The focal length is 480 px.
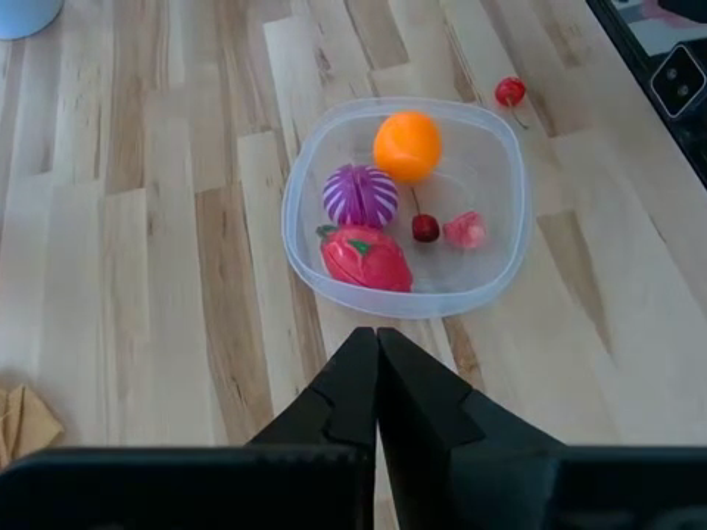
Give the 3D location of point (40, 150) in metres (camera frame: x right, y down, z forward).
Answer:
(-0.302, -0.110, 0.448)

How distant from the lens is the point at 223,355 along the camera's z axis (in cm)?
35.1

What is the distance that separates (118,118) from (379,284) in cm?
31.8

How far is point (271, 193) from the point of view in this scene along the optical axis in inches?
15.97

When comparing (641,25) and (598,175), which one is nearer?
(598,175)

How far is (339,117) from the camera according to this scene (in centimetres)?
43.3

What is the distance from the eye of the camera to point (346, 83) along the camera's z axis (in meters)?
0.45

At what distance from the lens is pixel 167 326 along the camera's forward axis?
1.195 ft

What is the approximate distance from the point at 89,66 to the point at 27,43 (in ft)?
0.31

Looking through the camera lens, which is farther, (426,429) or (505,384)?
(505,384)

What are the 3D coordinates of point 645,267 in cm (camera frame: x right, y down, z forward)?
(21.4, 0.2, 35.3)

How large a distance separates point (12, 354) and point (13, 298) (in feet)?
0.16

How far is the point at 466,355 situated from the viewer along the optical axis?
0.34 m

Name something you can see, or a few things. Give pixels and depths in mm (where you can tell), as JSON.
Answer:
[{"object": "clear tupperware", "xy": [510, 147]}, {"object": "orange fruit", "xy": [408, 145], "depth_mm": 361}]

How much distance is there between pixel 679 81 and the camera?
0.38 metres

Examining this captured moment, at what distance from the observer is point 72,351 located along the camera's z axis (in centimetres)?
36.2

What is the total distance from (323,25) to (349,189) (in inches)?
9.13
